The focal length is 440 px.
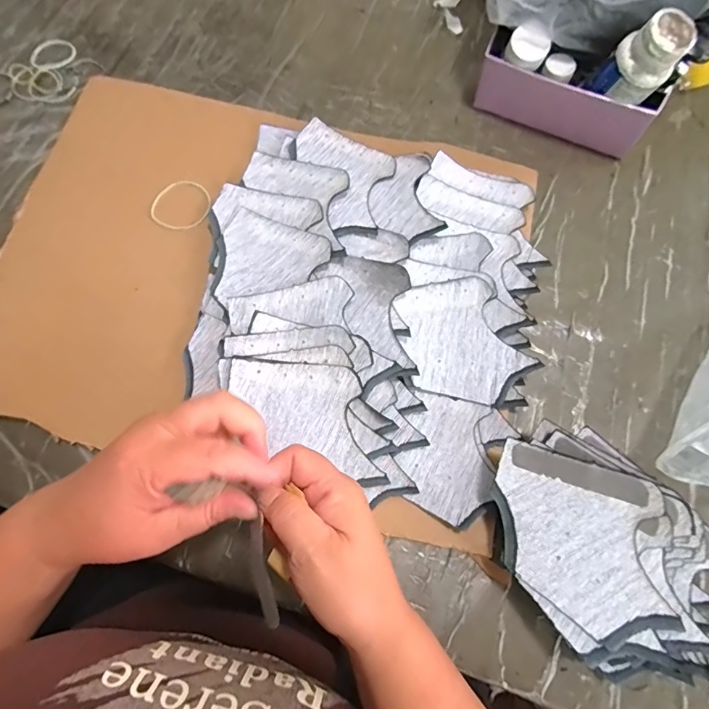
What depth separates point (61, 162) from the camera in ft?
1.480

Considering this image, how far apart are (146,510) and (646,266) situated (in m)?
0.453

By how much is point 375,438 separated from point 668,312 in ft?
0.947

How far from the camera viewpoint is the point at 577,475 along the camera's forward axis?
12.10 inches

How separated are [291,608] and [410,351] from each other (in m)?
0.219

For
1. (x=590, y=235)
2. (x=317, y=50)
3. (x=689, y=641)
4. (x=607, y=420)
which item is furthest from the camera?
(x=317, y=50)

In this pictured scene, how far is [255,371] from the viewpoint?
35.3 centimetres

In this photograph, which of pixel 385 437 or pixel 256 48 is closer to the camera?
pixel 385 437

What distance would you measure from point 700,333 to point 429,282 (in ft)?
0.794

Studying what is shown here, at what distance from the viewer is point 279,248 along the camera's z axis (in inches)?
15.61

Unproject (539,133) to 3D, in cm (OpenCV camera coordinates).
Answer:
(19.3, -23.1, 46.3)

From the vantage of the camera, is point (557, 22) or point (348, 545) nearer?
point (348, 545)

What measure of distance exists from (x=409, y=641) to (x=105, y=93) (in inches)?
23.05

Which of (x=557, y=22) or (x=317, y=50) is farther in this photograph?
(x=317, y=50)

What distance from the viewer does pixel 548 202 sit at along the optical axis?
438 millimetres

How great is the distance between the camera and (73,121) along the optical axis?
18.43 inches

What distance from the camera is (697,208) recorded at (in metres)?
0.427

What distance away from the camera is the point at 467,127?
47.0 cm

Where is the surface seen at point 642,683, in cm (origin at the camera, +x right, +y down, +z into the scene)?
(20.2, 23.1, 31.2)

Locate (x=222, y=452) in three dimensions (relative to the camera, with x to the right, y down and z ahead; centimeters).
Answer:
(-7.1, 5.3, 23.9)

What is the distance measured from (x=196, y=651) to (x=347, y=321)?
0.804 ft

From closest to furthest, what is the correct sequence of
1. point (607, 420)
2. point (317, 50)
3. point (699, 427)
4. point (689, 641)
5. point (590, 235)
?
point (689, 641) < point (699, 427) < point (607, 420) < point (590, 235) < point (317, 50)

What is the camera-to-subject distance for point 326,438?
0.353m
